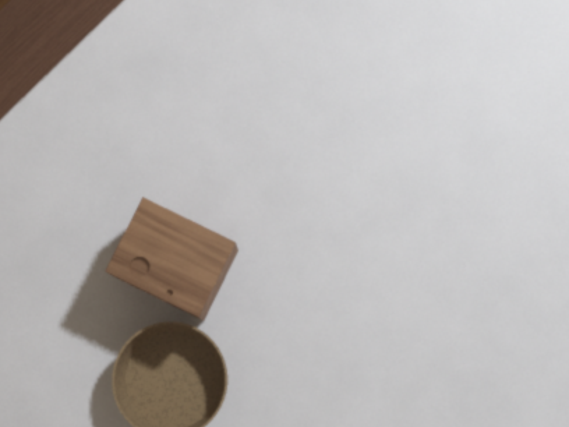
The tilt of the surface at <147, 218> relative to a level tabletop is 0 deg.
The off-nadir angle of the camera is 7 deg.
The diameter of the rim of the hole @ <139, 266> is 1.6 centimetres.
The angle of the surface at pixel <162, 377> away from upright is 90 deg.
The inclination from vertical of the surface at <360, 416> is 90 deg.
